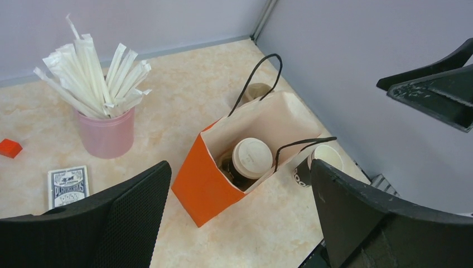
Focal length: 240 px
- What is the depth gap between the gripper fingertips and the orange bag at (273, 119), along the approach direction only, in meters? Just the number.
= 0.274
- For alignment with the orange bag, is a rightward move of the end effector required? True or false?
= true
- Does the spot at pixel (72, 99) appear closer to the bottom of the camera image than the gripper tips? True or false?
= false
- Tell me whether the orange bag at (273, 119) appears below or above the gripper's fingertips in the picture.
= above
